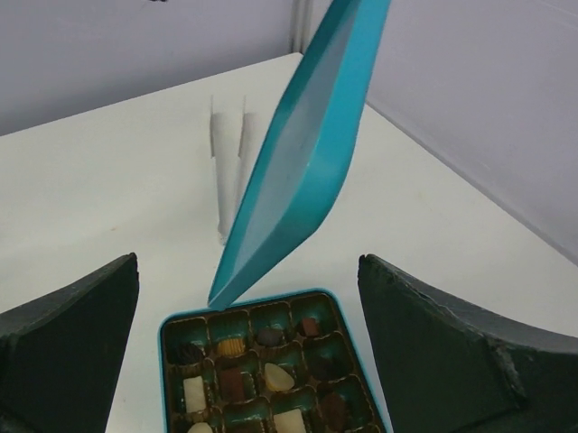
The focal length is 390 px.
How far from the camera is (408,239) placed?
53.9 cm

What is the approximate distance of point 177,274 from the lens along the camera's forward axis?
46.5cm

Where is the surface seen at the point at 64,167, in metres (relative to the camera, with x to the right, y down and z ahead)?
(-0.342, -0.075, 0.563)

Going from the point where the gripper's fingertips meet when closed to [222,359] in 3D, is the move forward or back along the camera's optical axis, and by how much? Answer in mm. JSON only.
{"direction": "forward", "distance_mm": 217}

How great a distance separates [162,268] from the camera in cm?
46.9

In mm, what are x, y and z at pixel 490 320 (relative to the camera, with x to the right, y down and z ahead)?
(43, 23, 88)

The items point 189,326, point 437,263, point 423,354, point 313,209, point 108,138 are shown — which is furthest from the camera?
point 108,138

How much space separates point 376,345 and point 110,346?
8.4cm

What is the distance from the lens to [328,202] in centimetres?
11.6

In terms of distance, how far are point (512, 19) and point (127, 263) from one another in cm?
57.8

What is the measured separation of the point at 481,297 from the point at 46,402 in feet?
1.655

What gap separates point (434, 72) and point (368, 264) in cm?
58.8

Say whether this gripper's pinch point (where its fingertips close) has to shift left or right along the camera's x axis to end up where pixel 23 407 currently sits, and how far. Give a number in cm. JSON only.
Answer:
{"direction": "left", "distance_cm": 3.4}

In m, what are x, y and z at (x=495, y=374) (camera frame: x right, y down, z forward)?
(0.035, 0.027, 0.069)

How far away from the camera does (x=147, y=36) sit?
0.676m

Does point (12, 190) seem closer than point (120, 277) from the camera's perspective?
No

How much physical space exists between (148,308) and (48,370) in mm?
379

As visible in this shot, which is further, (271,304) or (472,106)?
(472,106)

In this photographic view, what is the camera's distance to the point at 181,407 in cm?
34.4

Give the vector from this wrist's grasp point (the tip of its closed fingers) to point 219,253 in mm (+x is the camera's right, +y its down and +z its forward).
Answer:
(-73, 29, 342)

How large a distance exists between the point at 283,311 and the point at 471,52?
45.5 centimetres

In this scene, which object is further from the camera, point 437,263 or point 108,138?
point 108,138

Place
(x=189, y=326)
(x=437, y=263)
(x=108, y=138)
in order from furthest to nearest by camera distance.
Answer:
(x=108, y=138)
(x=437, y=263)
(x=189, y=326)

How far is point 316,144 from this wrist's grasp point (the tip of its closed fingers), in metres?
0.057

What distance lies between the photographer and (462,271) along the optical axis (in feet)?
1.681

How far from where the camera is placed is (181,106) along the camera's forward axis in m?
0.687

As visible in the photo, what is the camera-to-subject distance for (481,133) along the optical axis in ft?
1.995
